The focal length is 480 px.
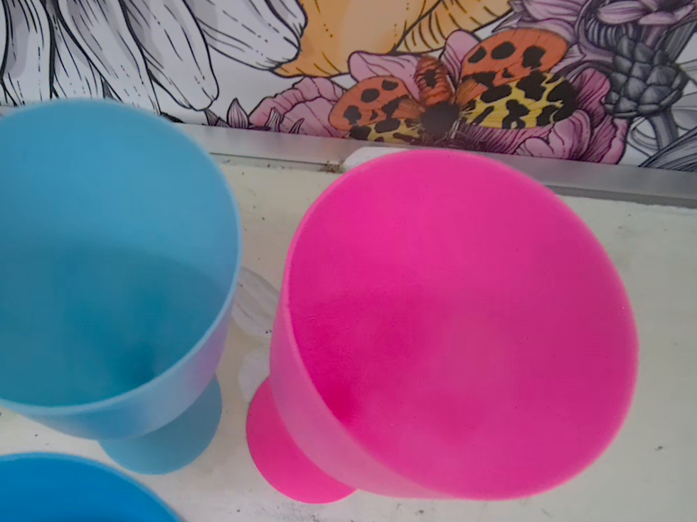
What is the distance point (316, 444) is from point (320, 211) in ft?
0.183

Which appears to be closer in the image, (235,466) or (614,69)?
(235,466)

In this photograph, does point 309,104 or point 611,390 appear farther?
point 309,104

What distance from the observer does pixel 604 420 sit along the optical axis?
4.87 inches

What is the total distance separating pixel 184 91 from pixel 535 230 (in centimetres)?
26.9

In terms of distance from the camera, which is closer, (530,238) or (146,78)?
(530,238)

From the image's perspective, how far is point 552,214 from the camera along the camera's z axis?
0.477 ft

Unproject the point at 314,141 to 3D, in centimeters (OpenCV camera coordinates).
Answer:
(-2.9, -7.9, 37.2)

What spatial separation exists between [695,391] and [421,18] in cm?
25.7

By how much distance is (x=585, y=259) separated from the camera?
5.64 inches

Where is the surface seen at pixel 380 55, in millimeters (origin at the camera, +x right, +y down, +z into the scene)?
(14, -114, 331)

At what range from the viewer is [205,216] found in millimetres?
137

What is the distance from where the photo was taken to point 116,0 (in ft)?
0.921

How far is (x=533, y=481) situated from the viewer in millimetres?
114

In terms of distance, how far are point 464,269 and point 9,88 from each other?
0.337 metres

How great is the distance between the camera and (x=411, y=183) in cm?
14.6

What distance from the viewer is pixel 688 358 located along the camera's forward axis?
34.2 centimetres
